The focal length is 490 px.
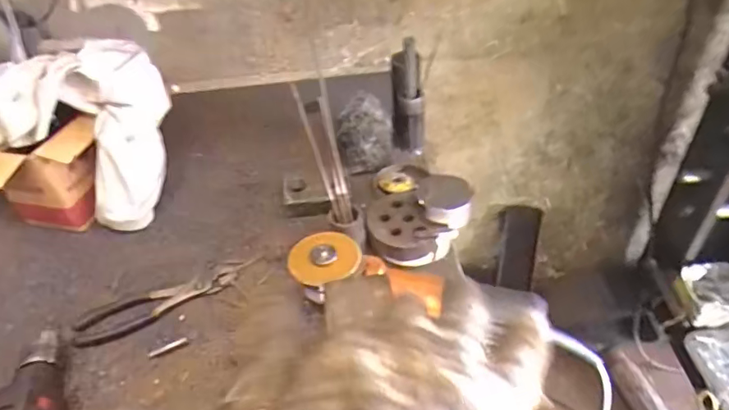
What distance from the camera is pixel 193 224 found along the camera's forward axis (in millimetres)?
701

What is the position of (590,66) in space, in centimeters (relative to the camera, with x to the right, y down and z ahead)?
(47.4, -29.2, 103.0)

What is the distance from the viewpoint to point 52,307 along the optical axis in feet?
2.017

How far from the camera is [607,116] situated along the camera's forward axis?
1.124 m

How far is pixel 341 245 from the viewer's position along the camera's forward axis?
0.557 m

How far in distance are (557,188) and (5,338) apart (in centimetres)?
117.5

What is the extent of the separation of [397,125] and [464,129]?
1.351ft

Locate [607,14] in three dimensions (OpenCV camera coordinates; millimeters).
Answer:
(475, -374, 961)

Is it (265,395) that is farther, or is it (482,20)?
(482,20)

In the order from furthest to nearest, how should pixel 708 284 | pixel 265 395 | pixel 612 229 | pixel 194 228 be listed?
1. pixel 612 229
2. pixel 708 284
3. pixel 194 228
4. pixel 265 395

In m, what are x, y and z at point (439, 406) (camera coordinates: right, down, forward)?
(0.029, 0.078, 0.189)

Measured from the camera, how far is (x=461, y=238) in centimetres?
133.9

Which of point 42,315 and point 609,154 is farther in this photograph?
point 609,154

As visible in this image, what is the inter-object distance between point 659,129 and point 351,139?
2.679 feet

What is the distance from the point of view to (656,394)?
122.8 cm

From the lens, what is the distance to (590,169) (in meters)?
1.233

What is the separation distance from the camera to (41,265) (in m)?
0.648

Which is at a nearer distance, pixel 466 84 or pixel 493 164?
pixel 466 84

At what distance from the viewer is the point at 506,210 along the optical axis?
1.271 metres

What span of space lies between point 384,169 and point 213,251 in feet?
0.899

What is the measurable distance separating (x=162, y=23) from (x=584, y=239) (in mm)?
1176

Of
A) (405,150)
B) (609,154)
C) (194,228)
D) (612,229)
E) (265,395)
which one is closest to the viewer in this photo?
(265,395)

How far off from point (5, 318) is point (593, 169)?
1219mm
